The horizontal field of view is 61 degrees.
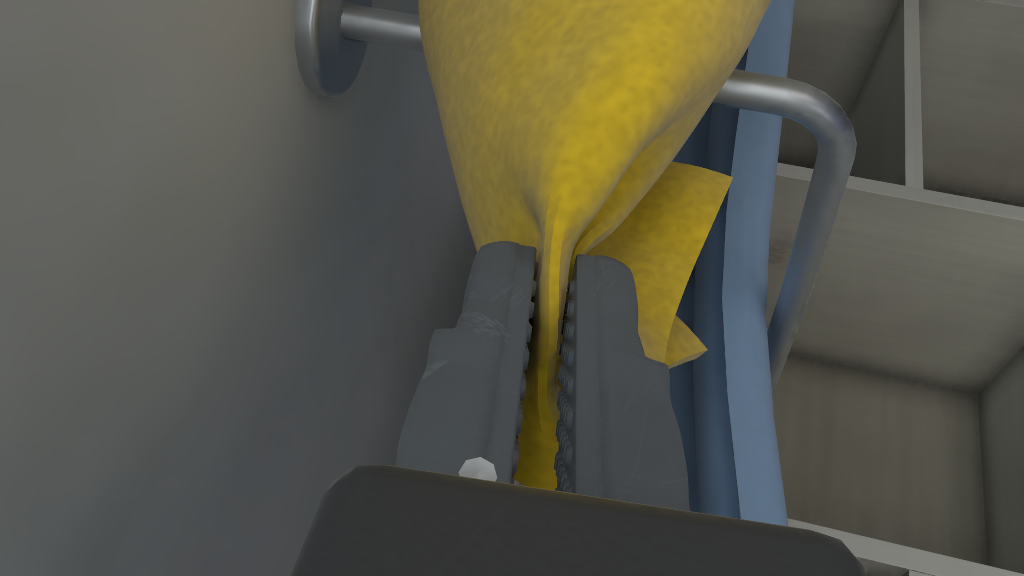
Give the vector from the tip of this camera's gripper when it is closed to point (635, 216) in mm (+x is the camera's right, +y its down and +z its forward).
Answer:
(23, -18, 47)

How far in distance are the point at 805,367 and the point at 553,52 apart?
3.406ft

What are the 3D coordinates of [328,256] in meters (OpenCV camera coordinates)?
(-0.062, -0.011, 0.292)

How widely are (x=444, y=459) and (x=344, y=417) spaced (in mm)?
254

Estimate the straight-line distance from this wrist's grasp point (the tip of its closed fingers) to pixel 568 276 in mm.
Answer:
4

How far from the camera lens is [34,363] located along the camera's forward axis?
0.16 metres

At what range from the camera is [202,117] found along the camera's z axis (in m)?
0.20

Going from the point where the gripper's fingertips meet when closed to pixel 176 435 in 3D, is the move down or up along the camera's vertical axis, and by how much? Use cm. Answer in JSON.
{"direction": "down", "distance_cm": 3.6}

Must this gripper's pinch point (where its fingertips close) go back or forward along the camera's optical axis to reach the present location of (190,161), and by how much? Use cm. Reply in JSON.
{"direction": "forward", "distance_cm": 2.5}

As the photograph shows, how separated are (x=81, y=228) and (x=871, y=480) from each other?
1.04 metres

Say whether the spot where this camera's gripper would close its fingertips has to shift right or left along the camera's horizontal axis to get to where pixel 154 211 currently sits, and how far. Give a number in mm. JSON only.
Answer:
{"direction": "left", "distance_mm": 83}

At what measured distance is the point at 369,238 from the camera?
0.33m

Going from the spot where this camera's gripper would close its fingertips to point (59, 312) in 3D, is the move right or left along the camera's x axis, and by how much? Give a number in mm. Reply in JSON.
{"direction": "left", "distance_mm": 91}

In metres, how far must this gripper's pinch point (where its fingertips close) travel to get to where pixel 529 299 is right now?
0.03

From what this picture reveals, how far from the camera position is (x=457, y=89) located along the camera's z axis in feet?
0.63

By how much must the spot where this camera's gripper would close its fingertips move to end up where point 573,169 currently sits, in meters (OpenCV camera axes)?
(0.004, -0.021, -0.014)

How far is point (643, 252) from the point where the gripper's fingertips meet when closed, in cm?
4.7

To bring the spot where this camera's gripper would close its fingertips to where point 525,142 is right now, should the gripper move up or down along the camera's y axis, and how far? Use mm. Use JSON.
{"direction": "up", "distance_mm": 28}

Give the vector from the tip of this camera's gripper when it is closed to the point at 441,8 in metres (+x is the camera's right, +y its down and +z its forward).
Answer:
(-0.024, -0.068, 0.041)

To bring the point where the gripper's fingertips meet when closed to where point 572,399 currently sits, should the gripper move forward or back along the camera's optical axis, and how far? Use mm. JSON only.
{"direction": "back", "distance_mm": 45}
